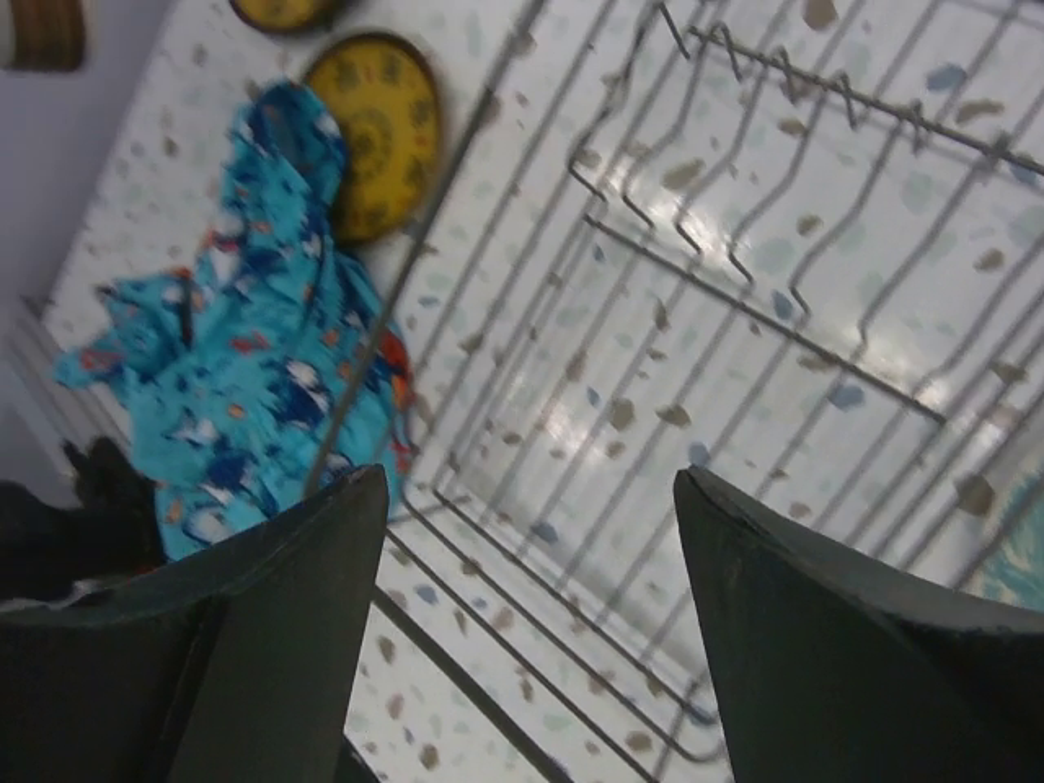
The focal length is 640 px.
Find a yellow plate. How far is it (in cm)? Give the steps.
Position in the image: (376, 82)
Edge pixels: (361, 35), (397, 228)
Span in the image = √((397 − 361)² + (228 − 35)²) = 196 px
Physical span ≈ 14.0 cm
Depth = focal length × physical span / span in the image = 640 × 14.0 / 196 = 45.7 cm
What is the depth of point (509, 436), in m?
0.41
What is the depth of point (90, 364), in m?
0.54
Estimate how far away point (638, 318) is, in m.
0.37
